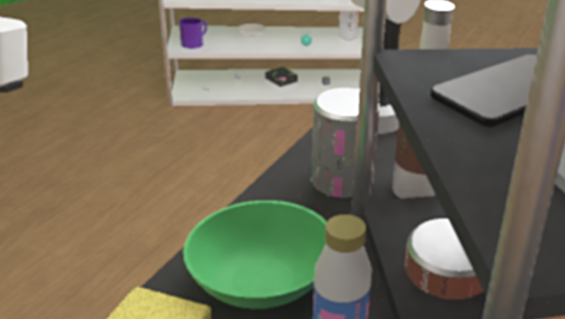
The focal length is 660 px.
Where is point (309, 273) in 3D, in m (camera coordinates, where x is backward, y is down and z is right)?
(-0.644, 0.110, 0.028)

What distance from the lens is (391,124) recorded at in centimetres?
88.3

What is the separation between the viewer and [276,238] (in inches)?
26.98

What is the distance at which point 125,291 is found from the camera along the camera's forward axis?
1559mm

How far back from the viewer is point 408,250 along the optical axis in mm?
612

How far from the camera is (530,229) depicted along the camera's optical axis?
11.92 inches

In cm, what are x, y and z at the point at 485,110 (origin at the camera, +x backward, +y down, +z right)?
(-51.1, -3.9, 16.3)

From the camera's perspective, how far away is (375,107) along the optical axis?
0.659m

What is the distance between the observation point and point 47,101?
2328 mm

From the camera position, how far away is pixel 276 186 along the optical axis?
2.588ft

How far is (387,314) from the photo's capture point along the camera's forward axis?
1.999 ft
